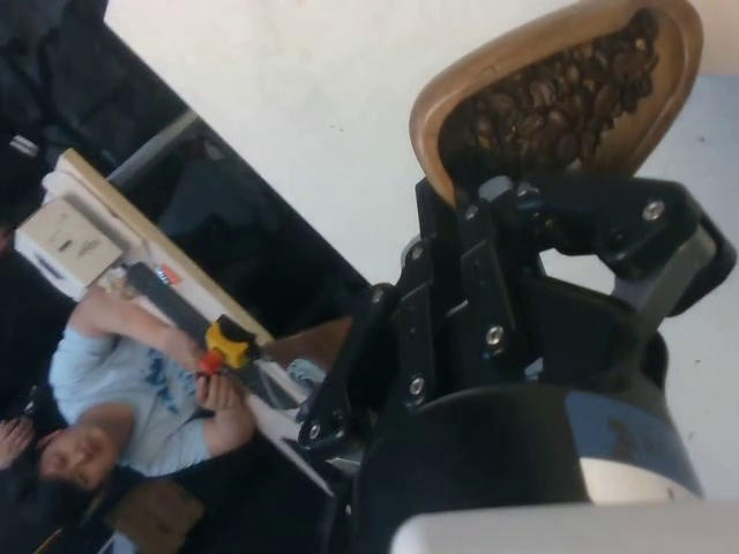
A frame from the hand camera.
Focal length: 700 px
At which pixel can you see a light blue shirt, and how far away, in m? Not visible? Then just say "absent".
110,387, 1.823m
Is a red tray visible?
No.
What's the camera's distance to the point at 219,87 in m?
0.650m.
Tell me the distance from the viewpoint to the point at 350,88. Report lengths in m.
0.540m.
